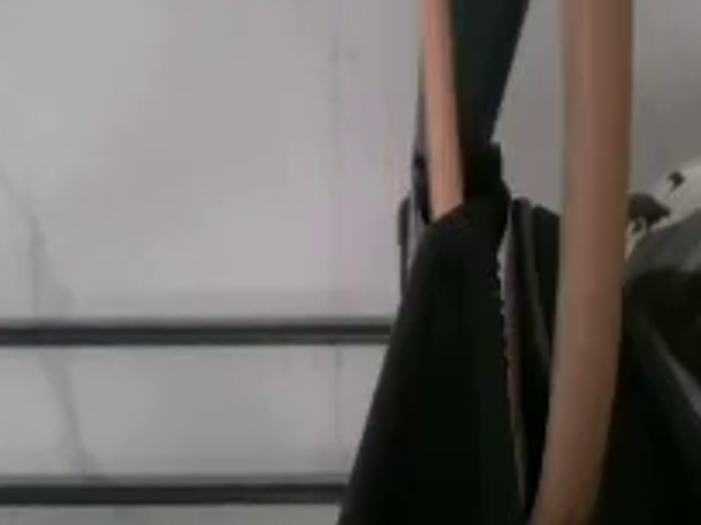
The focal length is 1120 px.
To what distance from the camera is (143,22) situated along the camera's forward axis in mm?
1095

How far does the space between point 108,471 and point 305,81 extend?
0.407 m

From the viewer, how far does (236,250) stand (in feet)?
3.440

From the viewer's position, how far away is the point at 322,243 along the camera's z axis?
3.434 feet

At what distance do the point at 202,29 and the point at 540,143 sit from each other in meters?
0.344

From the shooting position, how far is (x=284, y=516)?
1.000 m

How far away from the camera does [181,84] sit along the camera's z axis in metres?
1.082

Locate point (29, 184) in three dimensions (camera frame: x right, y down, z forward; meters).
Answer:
(-0.303, -0.074, 1.070)

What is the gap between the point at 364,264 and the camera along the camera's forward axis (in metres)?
1.041

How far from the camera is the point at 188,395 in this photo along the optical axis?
1.024 metres

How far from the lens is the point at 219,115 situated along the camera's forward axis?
107.5 cm

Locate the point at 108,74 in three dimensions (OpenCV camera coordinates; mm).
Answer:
(-232, -181, 1086)

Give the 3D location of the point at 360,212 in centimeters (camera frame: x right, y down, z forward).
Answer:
(1.0, -4.8, 105.1)

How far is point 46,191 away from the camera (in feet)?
3.503
